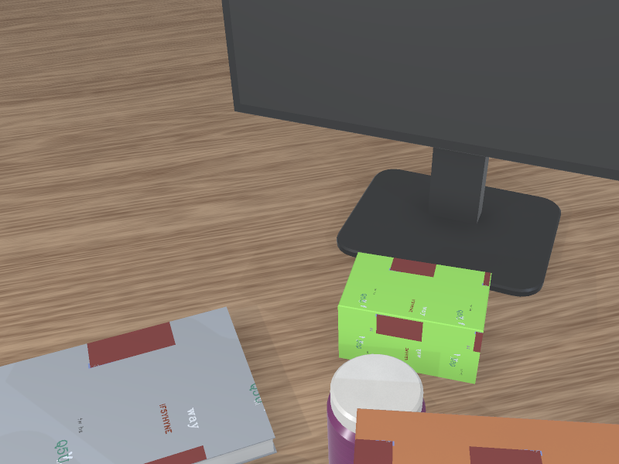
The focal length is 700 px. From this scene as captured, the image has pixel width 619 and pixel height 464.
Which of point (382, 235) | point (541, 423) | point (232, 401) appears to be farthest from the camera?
point (382, 235)

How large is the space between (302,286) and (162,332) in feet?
0.498

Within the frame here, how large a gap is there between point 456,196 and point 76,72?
27.58 inches

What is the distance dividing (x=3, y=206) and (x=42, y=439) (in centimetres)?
38.7

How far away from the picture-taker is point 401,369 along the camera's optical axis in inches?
18.34

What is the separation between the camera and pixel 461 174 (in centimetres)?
74.4

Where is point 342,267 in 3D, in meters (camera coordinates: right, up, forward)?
(0.035, -0.038, 0.741)

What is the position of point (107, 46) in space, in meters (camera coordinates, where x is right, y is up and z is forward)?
(-0.351, 0.323, 1.228)

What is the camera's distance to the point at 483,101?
0.675 meters

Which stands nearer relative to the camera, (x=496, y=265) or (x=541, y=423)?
(x=541, y=423)

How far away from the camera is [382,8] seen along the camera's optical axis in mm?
661

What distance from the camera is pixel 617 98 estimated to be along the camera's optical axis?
622 millimetres

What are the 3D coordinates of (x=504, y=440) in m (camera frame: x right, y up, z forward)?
(0.098, -0.105, 0.356)

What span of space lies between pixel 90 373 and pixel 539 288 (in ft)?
1.415

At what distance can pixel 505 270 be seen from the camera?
713mm

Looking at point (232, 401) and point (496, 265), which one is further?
point (496, 265)

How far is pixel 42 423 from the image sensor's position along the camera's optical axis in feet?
1.877

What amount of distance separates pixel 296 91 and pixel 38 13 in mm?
848

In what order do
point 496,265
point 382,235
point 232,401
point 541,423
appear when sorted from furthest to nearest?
point 382,235 > point 496,265 > point 232,401 > point 541,423

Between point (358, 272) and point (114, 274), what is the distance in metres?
0.275

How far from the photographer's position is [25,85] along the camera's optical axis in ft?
3.670

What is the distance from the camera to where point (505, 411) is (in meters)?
0.588
